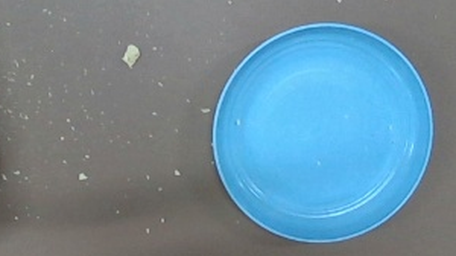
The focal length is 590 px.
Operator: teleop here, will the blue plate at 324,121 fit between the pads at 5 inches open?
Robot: No
